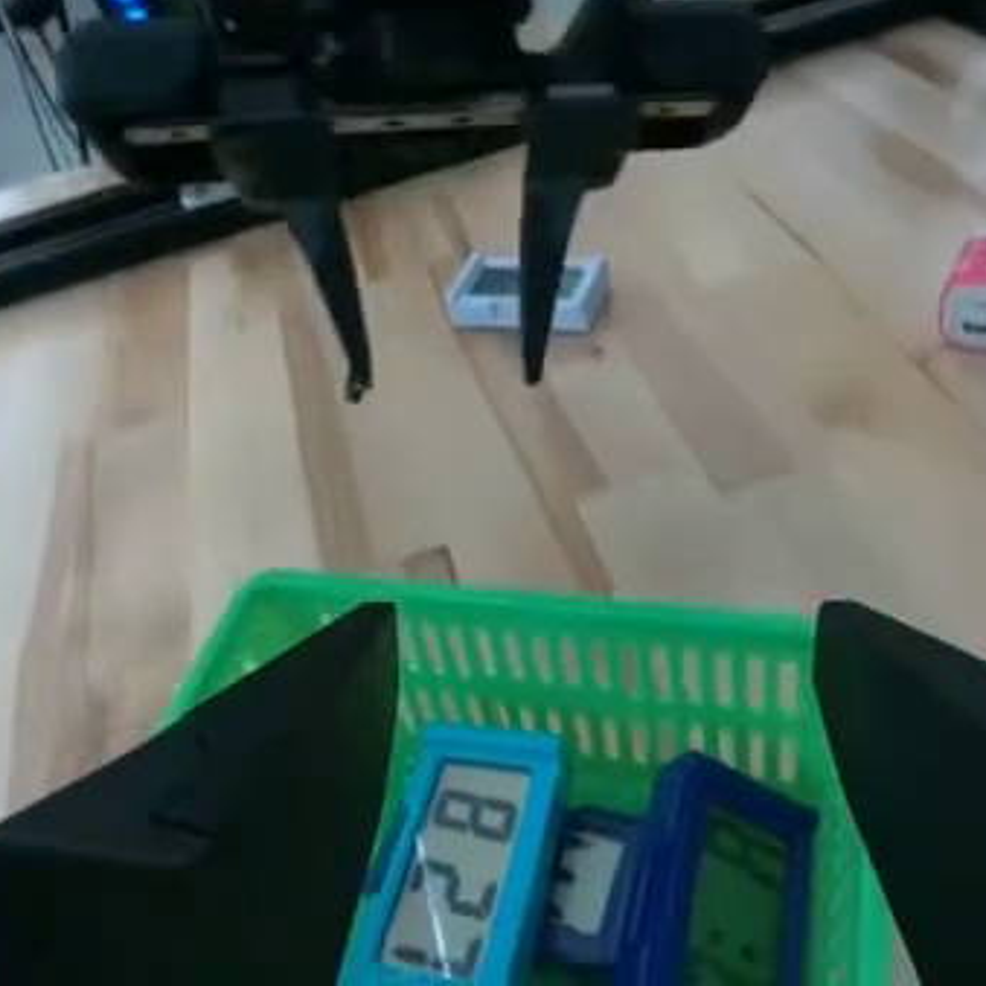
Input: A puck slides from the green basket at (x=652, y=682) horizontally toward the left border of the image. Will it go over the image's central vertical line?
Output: yes
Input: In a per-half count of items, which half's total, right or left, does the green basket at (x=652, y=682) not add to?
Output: left
